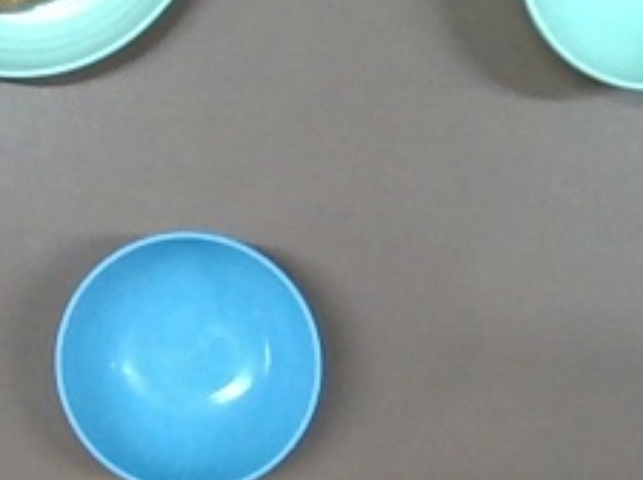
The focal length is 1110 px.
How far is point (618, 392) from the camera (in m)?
0.612
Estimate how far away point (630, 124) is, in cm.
58.6
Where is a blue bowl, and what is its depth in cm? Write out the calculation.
Pixel: (190, 338)
Edge pixels: (55, 364), (321, 364)
Size in pixels = 321 − 55 = 266 px
Physical size ≈ 13.8 cm
Depth = focal length × physical size ÷ size in pixels = 1110 × 13.8 ÷ 266 = 57.6 cm
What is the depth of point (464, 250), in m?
0.600
